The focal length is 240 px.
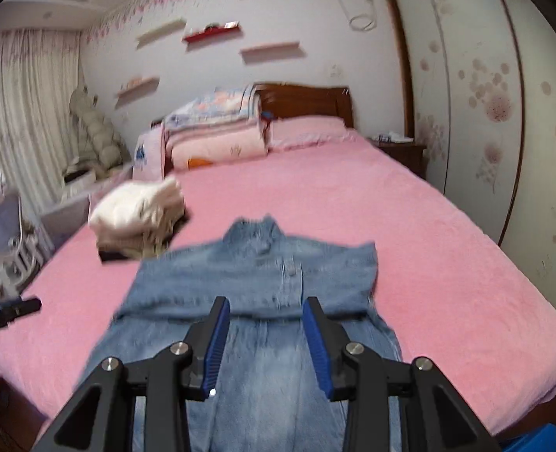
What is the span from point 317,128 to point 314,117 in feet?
0.663

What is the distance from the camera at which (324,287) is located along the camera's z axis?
1.477 ft

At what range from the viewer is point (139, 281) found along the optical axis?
0.512 m

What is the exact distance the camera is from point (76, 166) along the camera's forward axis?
4.517 ft

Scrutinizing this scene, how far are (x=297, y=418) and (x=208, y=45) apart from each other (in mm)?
2451

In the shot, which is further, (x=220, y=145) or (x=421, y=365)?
(x=220, y=145)

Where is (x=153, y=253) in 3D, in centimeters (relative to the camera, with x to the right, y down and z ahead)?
(-37.2, 7.9, 64.7)

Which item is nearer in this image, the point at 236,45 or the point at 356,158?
the point at 356,158

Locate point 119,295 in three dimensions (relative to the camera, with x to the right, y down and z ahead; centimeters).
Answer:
(-41.6, 17.9, 50.9)

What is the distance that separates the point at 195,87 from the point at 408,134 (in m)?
2.053

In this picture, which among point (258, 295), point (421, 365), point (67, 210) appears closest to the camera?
point (421, 365)

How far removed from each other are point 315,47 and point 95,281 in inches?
89.02

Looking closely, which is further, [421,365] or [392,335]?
[392,335]

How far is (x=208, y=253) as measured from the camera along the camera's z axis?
24.46 inches

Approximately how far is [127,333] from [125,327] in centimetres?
1.9

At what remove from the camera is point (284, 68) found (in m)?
1.777

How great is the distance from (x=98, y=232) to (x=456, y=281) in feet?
3.310

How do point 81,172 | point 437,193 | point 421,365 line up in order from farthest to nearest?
point 81,172 > point 437,193 > point 421,365

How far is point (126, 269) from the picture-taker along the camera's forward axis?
0.611 metres

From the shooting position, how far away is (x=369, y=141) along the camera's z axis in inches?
71.28

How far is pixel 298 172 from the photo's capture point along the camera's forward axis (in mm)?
1150

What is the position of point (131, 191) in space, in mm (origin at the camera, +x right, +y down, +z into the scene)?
(-538, -136, 756)

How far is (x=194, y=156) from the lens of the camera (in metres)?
1.457
